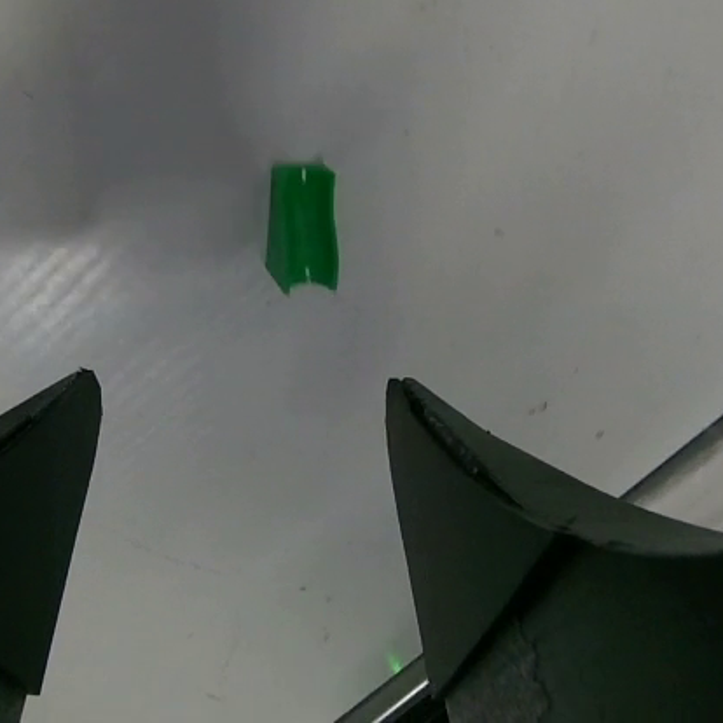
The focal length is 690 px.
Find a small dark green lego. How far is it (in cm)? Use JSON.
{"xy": [302, 255], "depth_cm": 19.1}
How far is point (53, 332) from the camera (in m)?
0.195
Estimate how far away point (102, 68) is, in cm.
16.7
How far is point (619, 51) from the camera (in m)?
0.205
